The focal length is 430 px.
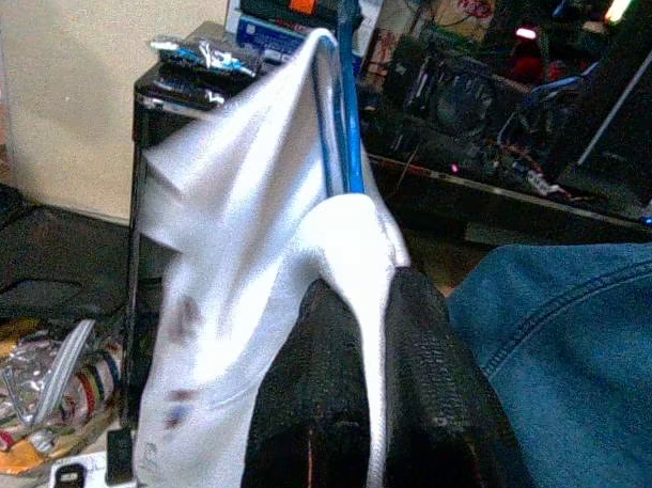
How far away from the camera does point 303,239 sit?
98mm

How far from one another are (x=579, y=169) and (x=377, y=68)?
2.059ft

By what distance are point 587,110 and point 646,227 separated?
9.41 inches

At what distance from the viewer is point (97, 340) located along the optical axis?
2.684ft

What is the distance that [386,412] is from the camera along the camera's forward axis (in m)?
0.067

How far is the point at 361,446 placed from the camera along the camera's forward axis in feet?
0.199

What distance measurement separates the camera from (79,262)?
3.276ft

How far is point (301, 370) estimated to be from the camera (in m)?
0.066

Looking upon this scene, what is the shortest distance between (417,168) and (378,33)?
2.324 ft

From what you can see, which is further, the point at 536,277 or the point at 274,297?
the point at 536,277

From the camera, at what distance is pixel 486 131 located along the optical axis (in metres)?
0.787

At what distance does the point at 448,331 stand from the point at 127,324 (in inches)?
31.84

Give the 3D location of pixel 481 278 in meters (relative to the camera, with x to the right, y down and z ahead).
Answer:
(0.128, 0.028, 0.355)

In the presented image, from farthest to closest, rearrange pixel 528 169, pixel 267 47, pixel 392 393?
1. pixel 267 47
2. pixel 528 169
3. pixel 392 393

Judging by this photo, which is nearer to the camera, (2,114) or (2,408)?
(2,408)

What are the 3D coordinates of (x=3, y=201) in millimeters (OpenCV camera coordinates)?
(-837, -111, 1117)

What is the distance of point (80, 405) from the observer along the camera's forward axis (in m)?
0.806

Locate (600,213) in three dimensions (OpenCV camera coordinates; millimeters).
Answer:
(438, -49, 686)

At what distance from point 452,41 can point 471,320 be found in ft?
3.017

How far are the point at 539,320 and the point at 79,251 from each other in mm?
1036

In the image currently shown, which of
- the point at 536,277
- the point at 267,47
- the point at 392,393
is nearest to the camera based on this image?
the point at 392,393

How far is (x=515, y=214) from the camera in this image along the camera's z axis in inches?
26.47

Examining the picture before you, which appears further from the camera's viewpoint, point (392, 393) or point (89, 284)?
point (89, 284)
